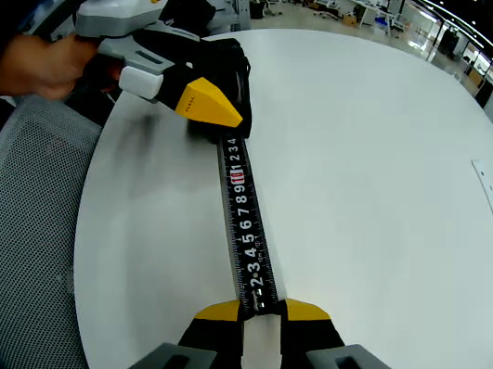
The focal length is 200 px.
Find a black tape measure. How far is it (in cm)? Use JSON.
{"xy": [252, 263], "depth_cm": 11.2}
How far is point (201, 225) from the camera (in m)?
0.143
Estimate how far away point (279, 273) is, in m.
0.129
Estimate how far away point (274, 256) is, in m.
0.134
